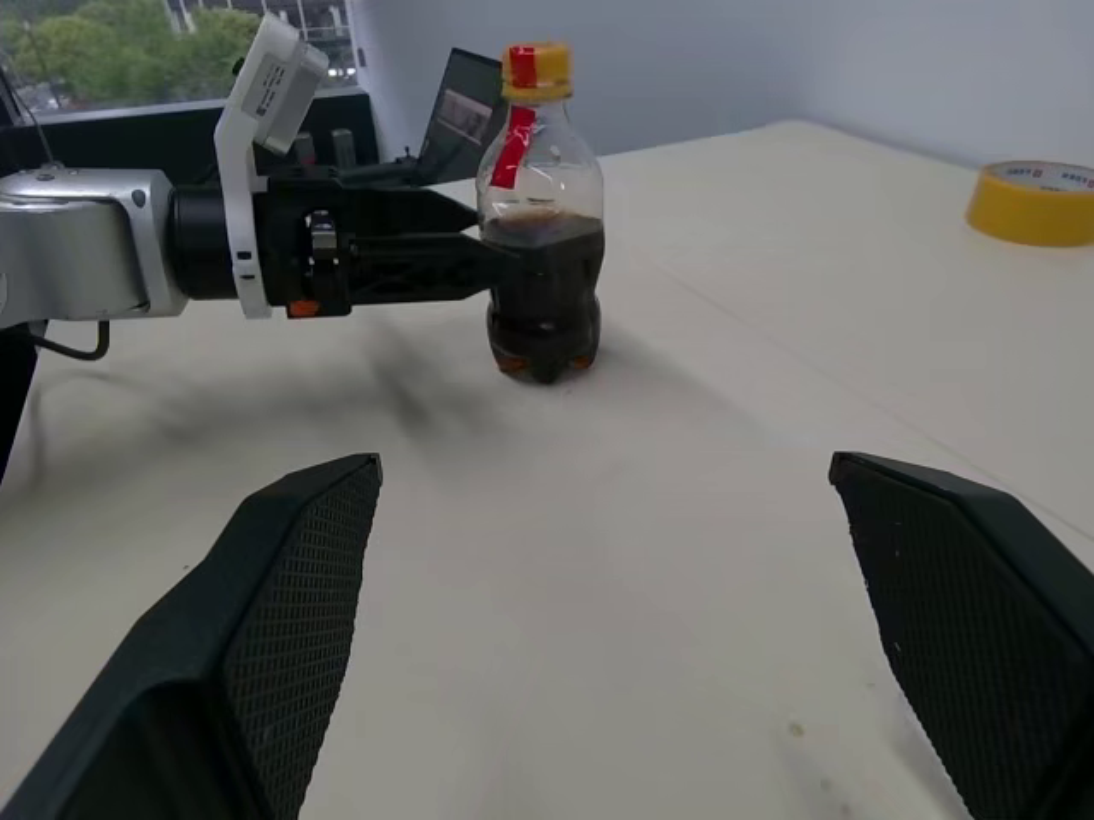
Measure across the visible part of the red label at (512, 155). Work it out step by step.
True span ≈ 3.6 cm
Edges: (503, 188), (525, 108)
Span in the image = √((525 − 503)² + (188 − 108)²) = 83 px
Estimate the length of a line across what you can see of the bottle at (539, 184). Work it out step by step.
True span ≈ 15.8 cm
Edges: (535, 45), (546, 381)
Span in the image = √((546 − 535)² + (381 − 45)²) = 336 px
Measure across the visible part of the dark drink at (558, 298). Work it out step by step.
True span ≈ 5.2 cm
Edges: (493, 298), (595, 298)
Span in the image = 595 − 493 = 102 px
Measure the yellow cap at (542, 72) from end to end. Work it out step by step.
True span ≈ 3.0 cm
Edges: (503, 72), (571, 72)
Span in the image = 571 − 503 = 68 px
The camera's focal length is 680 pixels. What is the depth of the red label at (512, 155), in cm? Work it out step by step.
Depth = focal length × true span ÷ span in the image = 680 × 3.6 ÷ 83 = 29.5 cm
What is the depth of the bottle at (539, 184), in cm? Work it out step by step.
Depth = focal length × true span ÷ span in the image = 680 × 15.8 ÷ 336 = 32.0 cm
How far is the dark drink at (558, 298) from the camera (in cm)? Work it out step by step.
Depth = focal length × true span ÷ span in the image = 680 × 5.2 ÷ 102 = 34.7 cm
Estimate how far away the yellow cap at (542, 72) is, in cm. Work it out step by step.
Depth = focal length × true span ÷ span in the image = 680 × 3.0 ÷ 68 = 30.0 cm
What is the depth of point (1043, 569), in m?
0.065
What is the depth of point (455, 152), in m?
0.973
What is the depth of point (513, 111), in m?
0.299
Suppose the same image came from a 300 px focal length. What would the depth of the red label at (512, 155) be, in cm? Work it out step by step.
Depth = focal length × true span ÷ span in the image = 300 × 3.6 ÷ 83 = 13.0 cm
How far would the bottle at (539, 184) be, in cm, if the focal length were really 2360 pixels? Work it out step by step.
Depth = focal length × true span ÷ span in the image = 2360 × 15.8 ÷ 336 = 111.0 cm
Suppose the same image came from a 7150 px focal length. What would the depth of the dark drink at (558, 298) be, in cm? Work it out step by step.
Depth = focal length × true span ÷ span in the image = 7150 × 5.2 ÷ 102 = 364.5 cm
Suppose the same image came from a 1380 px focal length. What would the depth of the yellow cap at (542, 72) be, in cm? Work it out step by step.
Depth = focal length × true span ÷ span in the image = 1380 × 3.0 ÷ 68 = 60.9 cm
